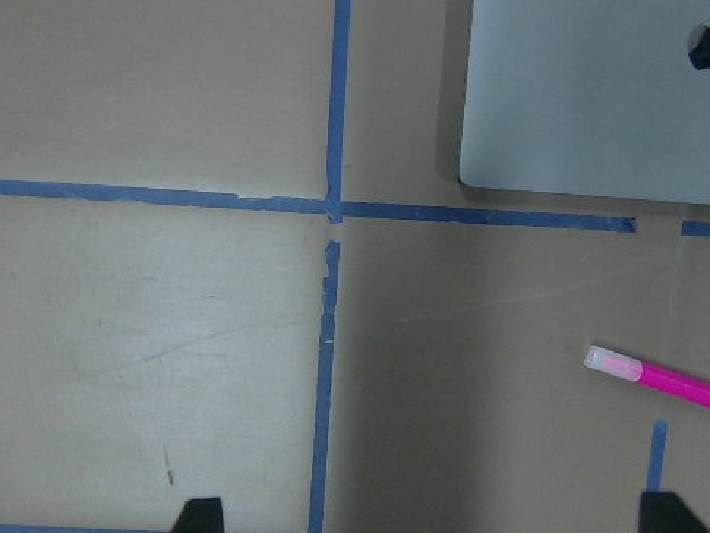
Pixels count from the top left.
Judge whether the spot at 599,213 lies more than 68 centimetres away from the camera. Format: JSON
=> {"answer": false}
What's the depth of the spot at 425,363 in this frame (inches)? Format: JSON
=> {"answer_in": 18.5}
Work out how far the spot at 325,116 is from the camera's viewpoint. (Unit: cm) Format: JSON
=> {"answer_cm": 44.3}
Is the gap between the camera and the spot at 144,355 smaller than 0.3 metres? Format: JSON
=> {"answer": false}
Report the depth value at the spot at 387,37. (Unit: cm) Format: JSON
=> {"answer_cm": 43.6}
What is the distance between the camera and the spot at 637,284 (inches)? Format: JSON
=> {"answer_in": 18.2}
